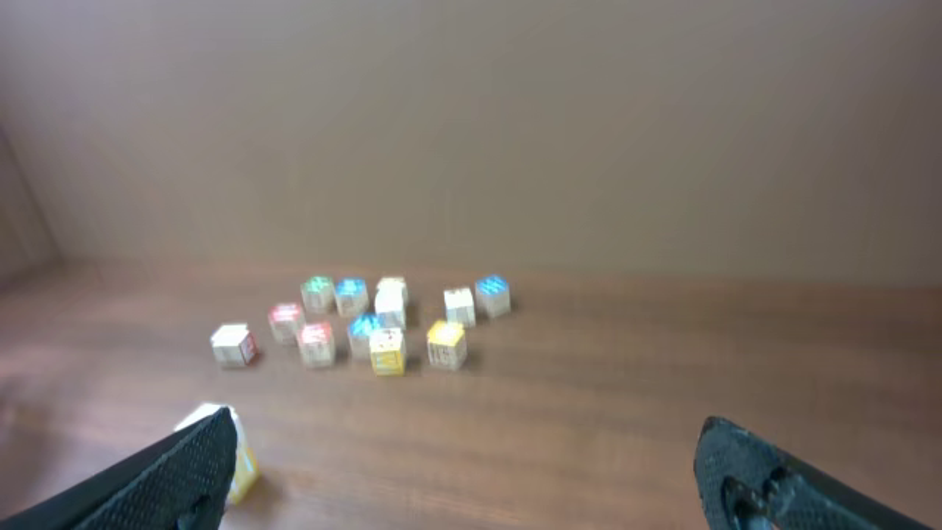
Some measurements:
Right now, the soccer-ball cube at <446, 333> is 0.381 metres from the gripper tips.
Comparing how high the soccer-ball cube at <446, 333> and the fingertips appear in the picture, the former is higher.
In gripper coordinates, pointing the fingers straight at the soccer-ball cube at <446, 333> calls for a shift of 0.022 metres left and 0.188 metres down.
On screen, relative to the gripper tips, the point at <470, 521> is lower.
